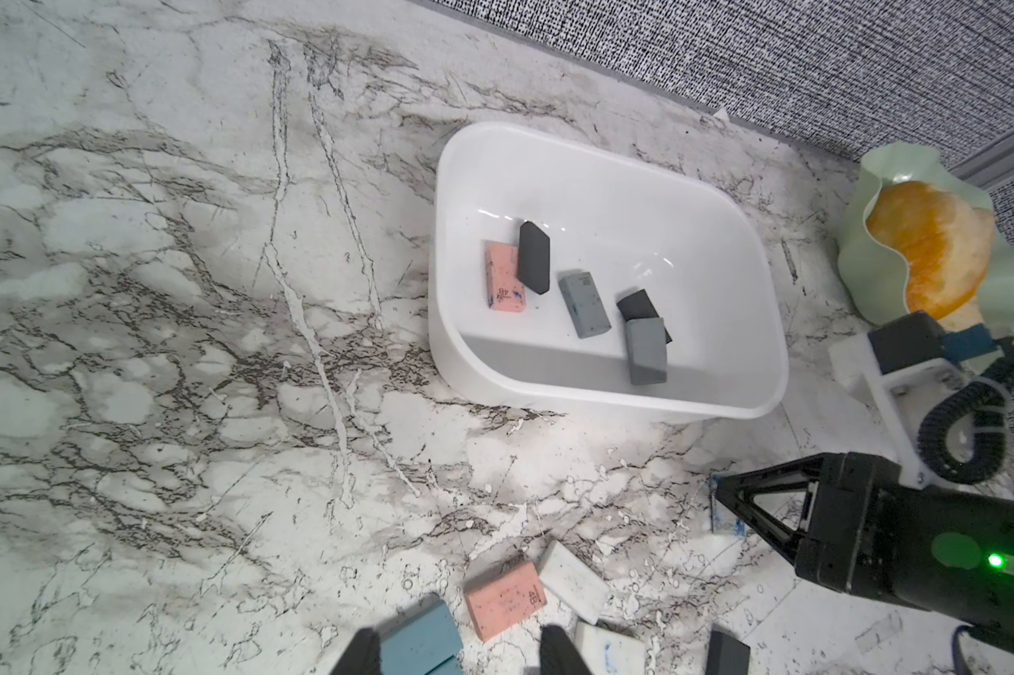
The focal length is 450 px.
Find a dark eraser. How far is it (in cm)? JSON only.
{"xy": [533, 240], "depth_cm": 30.9}
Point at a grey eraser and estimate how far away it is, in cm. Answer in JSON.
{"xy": [578, 287], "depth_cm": 31.8}
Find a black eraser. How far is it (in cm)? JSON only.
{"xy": [727, 650], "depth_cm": 28.1}
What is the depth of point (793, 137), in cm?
51.0
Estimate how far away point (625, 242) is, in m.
0.345
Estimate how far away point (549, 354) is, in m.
0.305
